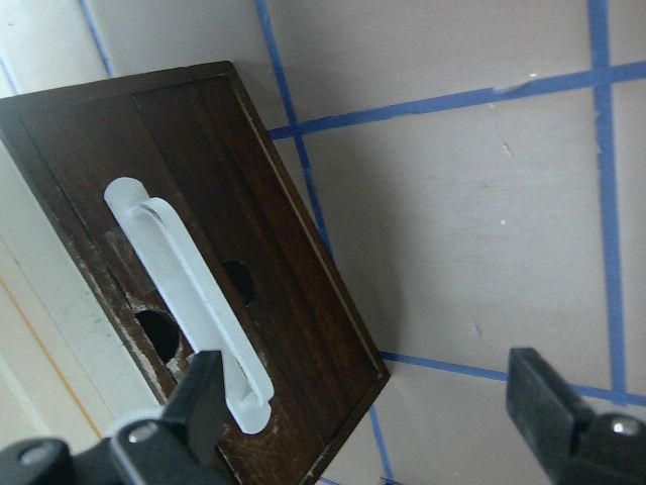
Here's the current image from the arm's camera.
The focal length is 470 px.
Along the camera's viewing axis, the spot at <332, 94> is 38.4 cm out.
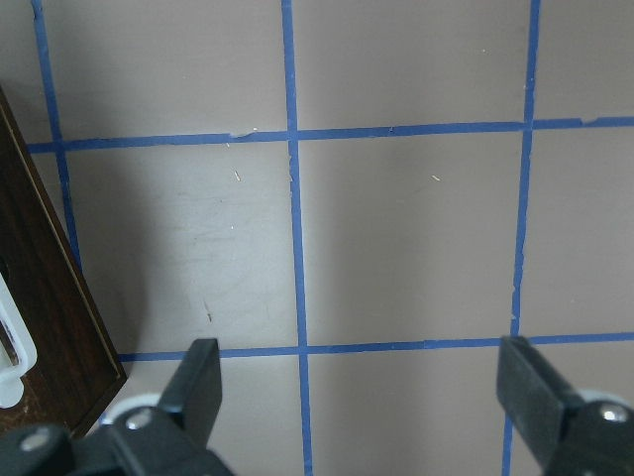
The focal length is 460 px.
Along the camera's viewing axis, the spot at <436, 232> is 49.0 cm out.
